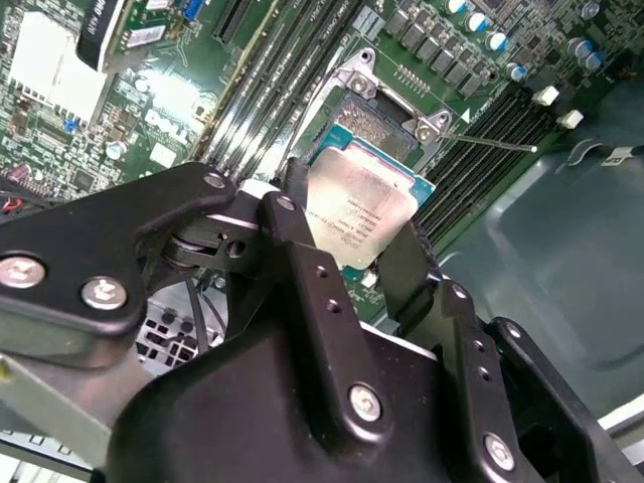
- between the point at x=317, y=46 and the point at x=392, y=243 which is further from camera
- the point at x=317, y=46
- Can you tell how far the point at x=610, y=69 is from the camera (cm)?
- approx. 21.1 cm
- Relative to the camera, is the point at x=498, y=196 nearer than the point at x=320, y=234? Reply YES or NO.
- NO
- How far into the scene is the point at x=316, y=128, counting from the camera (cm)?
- approx. 23.1 cm
